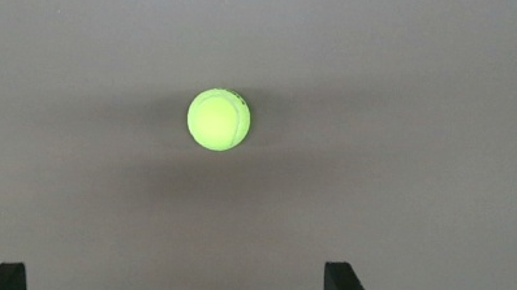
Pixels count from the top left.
In this image, is the yellow-green tennis ball narrower than 1 inch?
no

Depth to the yellow-green tennis ball, please. Give it in inches. Roughly is fine. Number only.
19

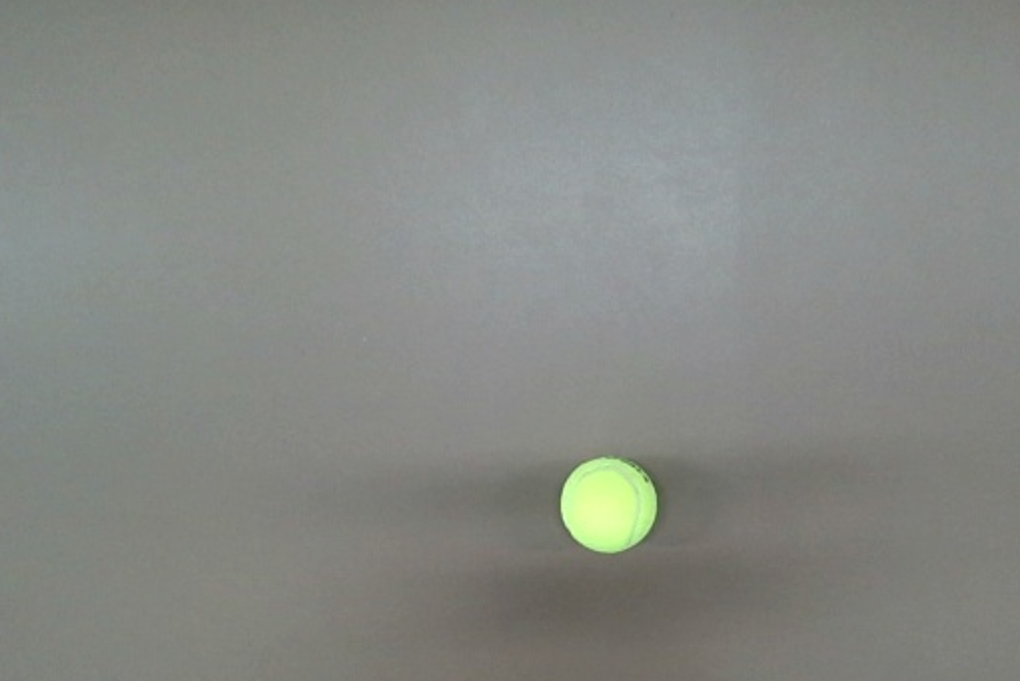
Depth to the yellow-green tennis ball, please. Give it in inches. Roughly is fine. Number only.
19

